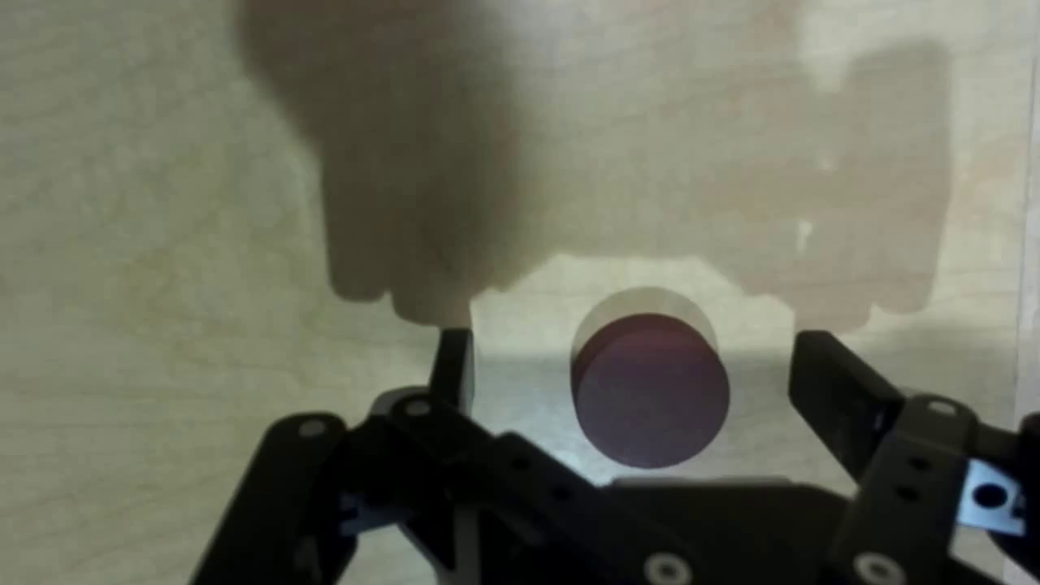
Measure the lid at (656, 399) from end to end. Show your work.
Physical span ≈ 3.8 cm
Opposite edges: (595, 338), (704, 447)
Span in pixels = √((704 − 595)² + (447 − 338)²) = 154 px
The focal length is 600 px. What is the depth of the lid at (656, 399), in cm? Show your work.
Depth = focal length × physical span / span in pixels = 600 × 3.8 / 154 = 14.8 cm
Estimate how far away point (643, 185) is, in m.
0.150
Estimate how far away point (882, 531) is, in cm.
7.6
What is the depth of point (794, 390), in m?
0.159
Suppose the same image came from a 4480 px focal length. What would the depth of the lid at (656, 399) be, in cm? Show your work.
Depth = focal length × physical span / span in pixels = 4480 × 3.8 / 154 = 110.5 cm
